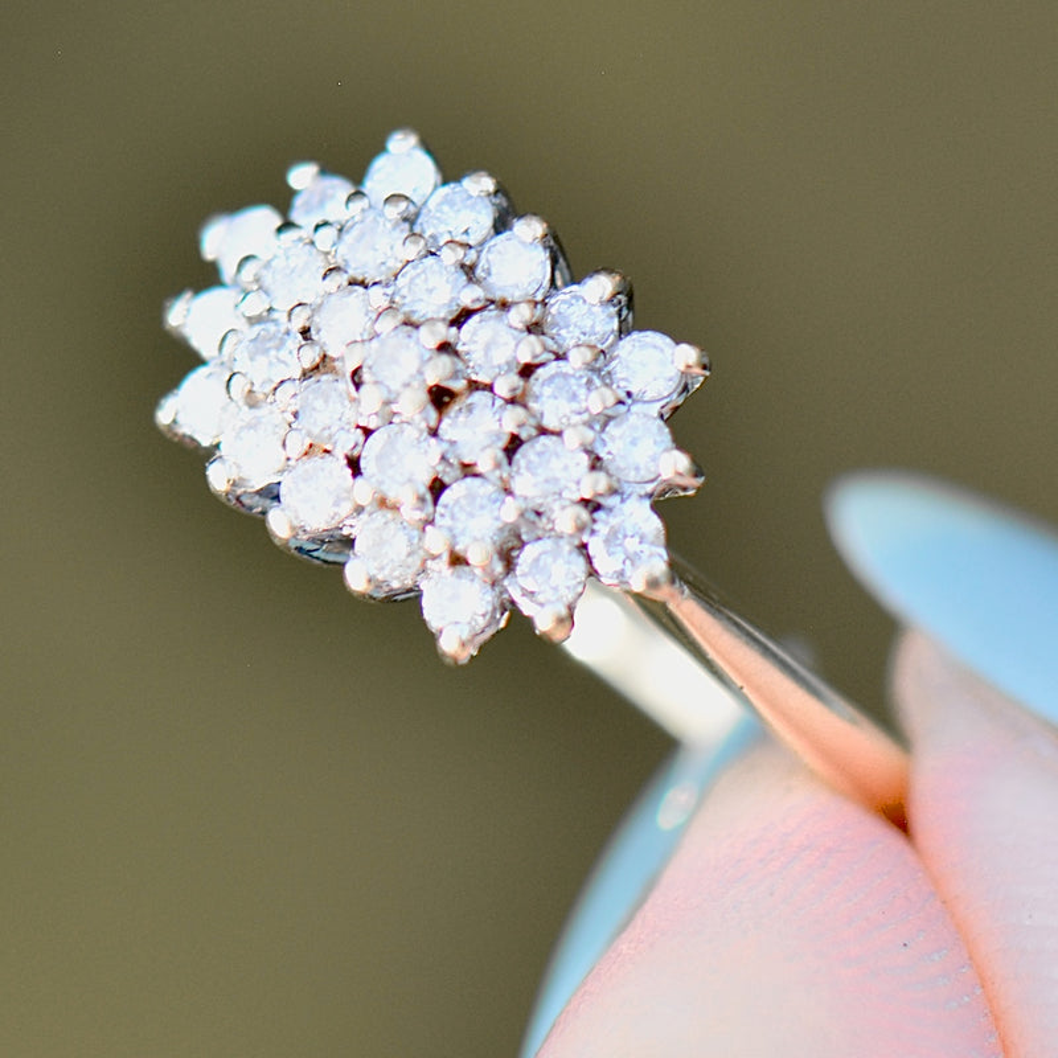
What distance separates the diamond cluster ring seen at 468,426 from the camera?
A: 0.9 cm
B: 3.9 cm
C: 1.5 cm
D: 2.4 cm
B: 3.9 cm
